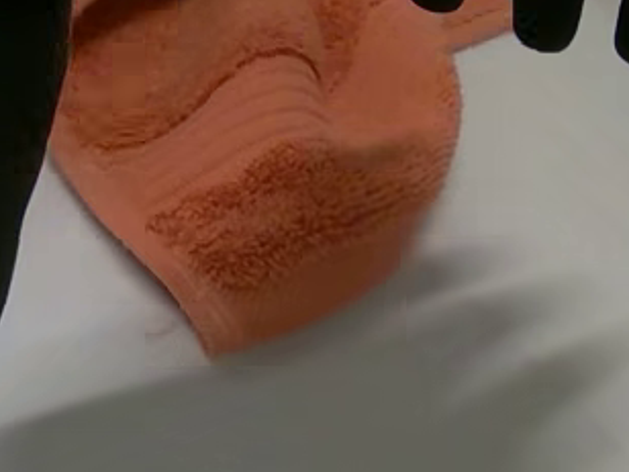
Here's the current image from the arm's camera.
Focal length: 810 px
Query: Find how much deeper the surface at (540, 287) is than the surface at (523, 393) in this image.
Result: 0.043m
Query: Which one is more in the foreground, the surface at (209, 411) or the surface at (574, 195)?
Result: the surface at (209, 411)
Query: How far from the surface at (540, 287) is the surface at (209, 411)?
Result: 0.122m
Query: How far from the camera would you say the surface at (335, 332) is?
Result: 0.201m
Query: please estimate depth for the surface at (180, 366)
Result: 0.178m
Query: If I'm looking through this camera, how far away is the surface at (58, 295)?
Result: 0.182m
